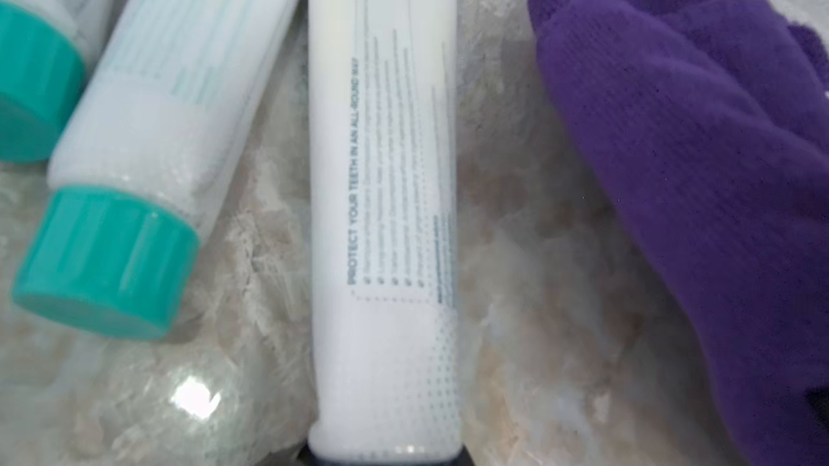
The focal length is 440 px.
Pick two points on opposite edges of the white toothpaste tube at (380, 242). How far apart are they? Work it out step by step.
Real size ≈ 3.1 cm
Edges: (312, 242), (454, 242)
Apparent size = 454 - 312 = 142 px
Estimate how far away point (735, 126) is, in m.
0.079
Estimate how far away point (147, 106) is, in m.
0.089
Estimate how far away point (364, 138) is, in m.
0.101
